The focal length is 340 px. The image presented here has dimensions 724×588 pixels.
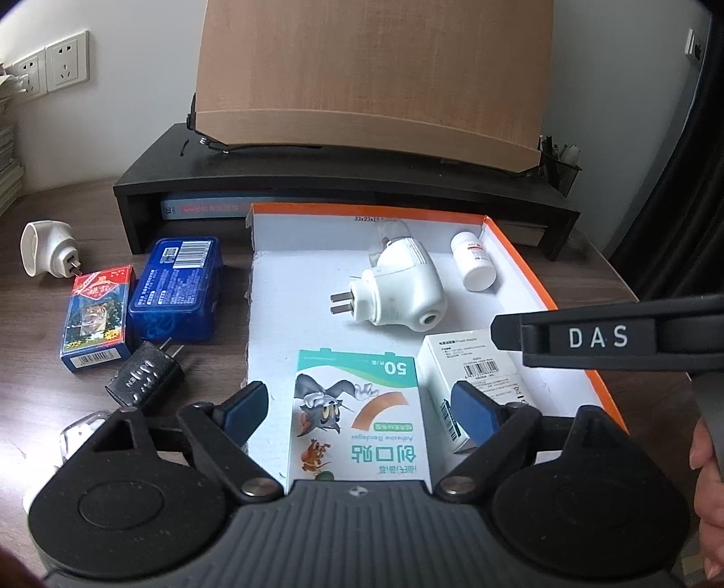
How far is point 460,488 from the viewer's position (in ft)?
0.195

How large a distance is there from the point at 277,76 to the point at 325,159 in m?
0.100

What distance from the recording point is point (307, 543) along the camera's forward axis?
45 mm

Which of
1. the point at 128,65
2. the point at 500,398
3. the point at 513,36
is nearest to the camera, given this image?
the point at 500,398

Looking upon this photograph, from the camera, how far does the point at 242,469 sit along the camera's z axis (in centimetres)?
6.6

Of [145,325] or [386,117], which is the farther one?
[386,117]

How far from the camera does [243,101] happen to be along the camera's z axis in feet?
0.865

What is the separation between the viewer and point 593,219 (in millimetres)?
619

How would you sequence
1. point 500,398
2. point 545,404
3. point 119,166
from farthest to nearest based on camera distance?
point 119,166 → point 545,404 → point 500,398

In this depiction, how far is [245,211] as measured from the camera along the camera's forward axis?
328 mm

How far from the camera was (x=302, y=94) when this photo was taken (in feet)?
0.894

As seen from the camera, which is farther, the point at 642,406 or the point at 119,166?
the point at 119,166

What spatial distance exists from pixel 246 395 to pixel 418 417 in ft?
0.307

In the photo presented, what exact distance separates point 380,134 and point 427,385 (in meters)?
0.235

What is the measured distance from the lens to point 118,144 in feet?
1.180

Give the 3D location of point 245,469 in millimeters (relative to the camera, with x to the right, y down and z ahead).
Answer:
(-26, 36, 66)

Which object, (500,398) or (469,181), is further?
(469,181)

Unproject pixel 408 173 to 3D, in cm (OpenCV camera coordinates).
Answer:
(4.5, -12.6, 29.5)

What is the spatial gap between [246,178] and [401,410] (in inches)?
8.31

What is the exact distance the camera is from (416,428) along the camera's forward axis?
0.166 metres

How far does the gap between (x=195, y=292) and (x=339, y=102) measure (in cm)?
22.3

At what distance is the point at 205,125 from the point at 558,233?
0.407m

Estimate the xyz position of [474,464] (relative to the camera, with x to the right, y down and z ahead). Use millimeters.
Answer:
(26, 36, 68)
